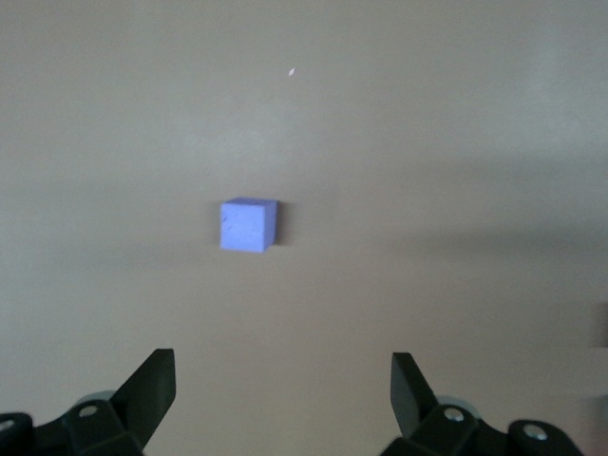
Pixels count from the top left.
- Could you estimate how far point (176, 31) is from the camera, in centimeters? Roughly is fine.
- Point (176, 31) lies at roughly 50 centimeters from the camera.
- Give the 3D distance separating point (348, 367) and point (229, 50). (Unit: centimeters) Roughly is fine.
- Going straight from point (348, 367) to point (229, 50) covers 49 centimeters.
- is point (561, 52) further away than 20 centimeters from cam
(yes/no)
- Yes
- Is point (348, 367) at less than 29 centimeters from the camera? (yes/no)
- No
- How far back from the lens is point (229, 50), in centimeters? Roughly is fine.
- Looking through the camera, point (229, 50) is about 49 centimeters away.
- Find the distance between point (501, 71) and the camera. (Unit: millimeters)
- In camera coordinates, point (501, 71) has a depth of 446 millimeters.
